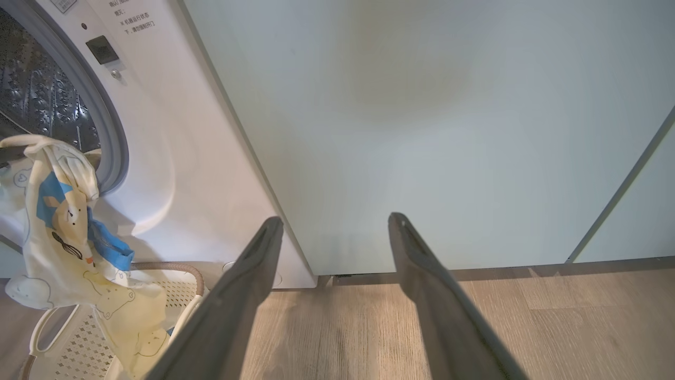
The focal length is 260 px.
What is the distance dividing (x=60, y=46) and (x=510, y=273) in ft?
2.343

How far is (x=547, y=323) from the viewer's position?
0.417 meters

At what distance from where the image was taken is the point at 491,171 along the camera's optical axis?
0.923 ft

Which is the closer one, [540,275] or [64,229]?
[64,229]

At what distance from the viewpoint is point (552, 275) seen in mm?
466

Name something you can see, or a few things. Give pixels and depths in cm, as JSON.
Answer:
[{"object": "washing machine", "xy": [174, 158], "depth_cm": 29.4}]

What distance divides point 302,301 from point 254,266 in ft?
1.601

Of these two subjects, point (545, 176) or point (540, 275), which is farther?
point (540, 275)

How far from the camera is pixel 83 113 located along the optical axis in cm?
30.1

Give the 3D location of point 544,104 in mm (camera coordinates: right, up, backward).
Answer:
(187, 79, -227)

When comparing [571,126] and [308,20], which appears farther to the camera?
[571,126]

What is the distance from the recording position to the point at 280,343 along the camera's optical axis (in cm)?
47.2

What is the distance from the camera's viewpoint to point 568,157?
0.264 m

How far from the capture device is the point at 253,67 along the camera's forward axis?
21.8 cm

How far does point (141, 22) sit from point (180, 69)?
42 millimetres

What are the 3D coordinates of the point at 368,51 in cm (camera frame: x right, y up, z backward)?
(2.5, 11.2, -20.5)

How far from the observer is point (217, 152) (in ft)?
0.932

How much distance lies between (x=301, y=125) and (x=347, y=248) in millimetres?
217
